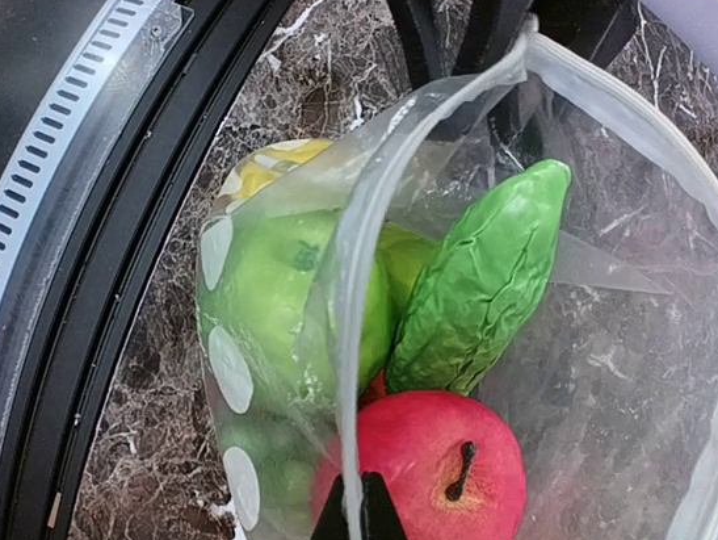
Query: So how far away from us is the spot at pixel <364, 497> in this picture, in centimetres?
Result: approx. 8.0 centimetres
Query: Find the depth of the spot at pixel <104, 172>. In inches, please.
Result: approx. 9.9 inches
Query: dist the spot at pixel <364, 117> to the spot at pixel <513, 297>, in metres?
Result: approx. 0.217 metres
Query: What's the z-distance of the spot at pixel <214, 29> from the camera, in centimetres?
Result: approx. 28.0 centimetres
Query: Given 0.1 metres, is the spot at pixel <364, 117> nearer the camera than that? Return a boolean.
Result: false
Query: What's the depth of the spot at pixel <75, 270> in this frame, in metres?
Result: approx. 0.244 metres
